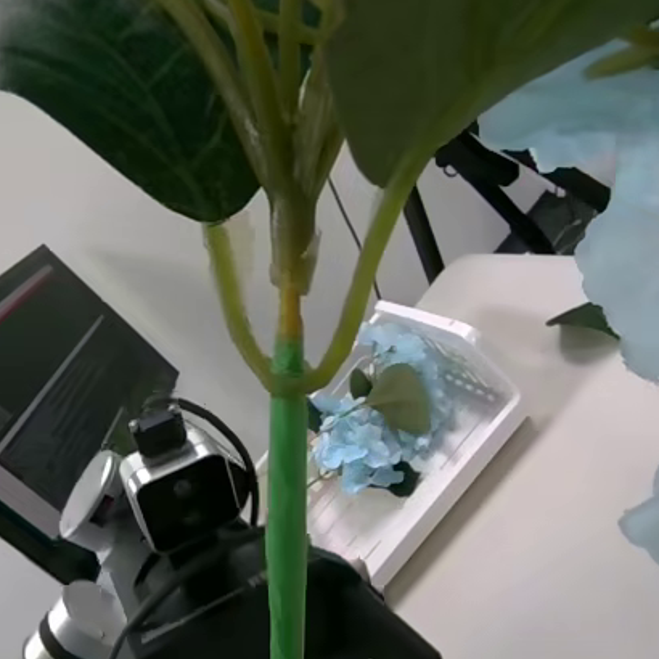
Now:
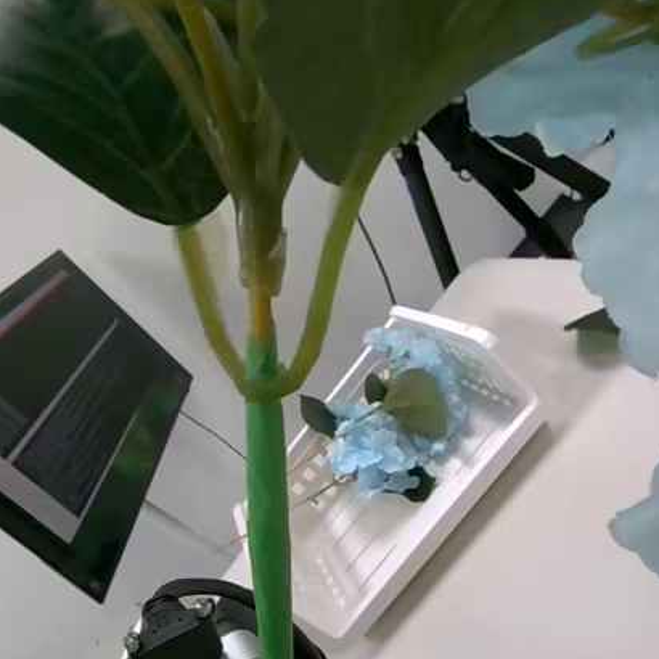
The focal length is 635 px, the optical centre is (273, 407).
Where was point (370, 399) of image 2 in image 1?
[355, 394]
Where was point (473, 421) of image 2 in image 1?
[457, 416]
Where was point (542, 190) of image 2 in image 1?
[526, 186]
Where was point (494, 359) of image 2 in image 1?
[478, 354]
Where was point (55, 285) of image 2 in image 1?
[39, 279]
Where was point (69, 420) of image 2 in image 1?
[54, 416]
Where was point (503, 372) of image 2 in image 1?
[487, 367]
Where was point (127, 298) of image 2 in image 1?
[113, 293]
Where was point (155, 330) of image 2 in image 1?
[140, 325]
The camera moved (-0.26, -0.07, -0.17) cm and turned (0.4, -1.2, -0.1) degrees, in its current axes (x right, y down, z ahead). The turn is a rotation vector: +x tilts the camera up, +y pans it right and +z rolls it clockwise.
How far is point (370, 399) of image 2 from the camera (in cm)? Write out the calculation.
Same point in image 1: (355, 394)
Lens distortion: small
Without the rotation = (355, 394) rotated by (-0.4, 1.2, 0.1) degrees = (369, 399)
Shift in x = 369 - 370 = -1 px, too small to triangulate
Depth by eye ≈ 82.4 cm
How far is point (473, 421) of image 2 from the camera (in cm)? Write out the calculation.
Same point in image 1: (457, 416)
Lens distortion: small
Without the rotation = (457, 416) rotated by (-0.4, 1.2, 0.1) degrees = (472, 421)
Shift in x = 472 - 473 = -1 px, too small to triangulate
Depth by eye ≈ 77.1 cm
